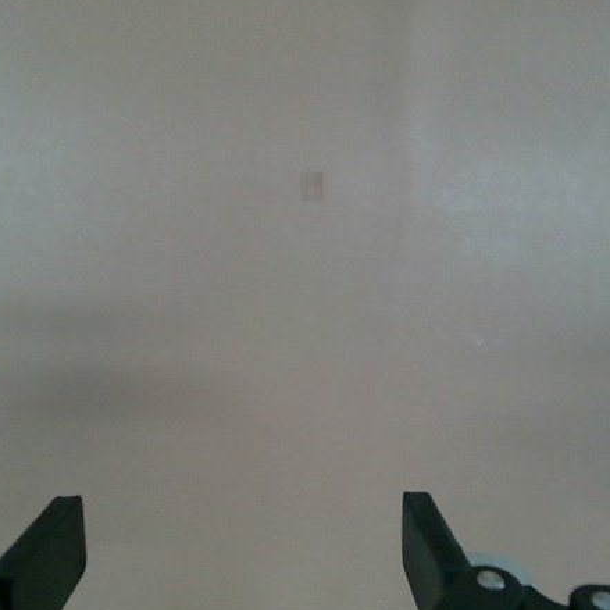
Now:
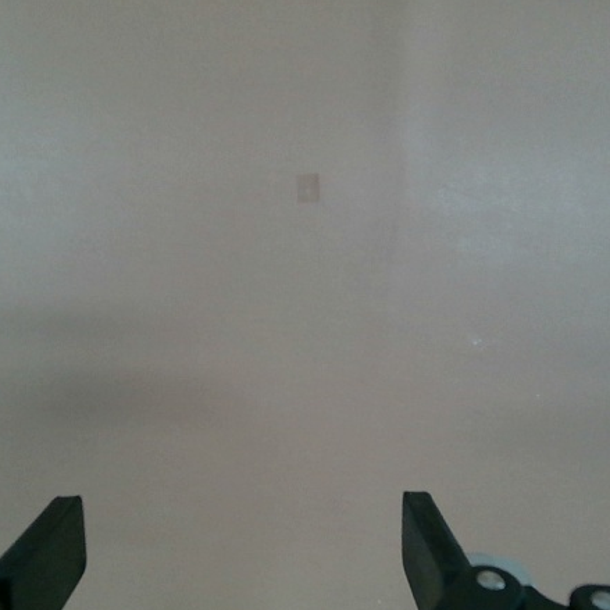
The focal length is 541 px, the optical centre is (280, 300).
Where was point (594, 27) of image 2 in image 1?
[601, 25]
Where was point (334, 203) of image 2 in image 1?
[338, 202]
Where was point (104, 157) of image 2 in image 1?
[107, 154]
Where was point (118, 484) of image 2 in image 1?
[119, 482]
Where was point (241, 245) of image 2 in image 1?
[244, 243]
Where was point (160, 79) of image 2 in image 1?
[163, 76]
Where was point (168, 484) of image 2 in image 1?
[169, 483]
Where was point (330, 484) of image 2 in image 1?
[331, 484]
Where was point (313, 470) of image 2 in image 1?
[315, 470]
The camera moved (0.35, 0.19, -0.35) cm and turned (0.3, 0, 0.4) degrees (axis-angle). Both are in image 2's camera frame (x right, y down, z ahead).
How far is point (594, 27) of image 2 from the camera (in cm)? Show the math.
Same point in image 1: (601, 25)
Lens distortion: small
Corrected for the turn = (601, 25) rotated by (-0.3, 0, -0.4) degrees = (598, 26)
Shift in x = 598 - 594 = 4 px, too small to triangulate
Estimated depth ≈ 54.4 cm
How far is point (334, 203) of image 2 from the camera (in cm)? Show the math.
Same point in image 1: (338, 202)
Lens distortion: small
Corrected for the turn = (338, 202) rotated by (-0.3, 0, -0.4) degrees = (337, 205)
Shift in x = 337 - 334 = 3 px, too small to triangulate
Estimated depth ≈ 56.5 cm
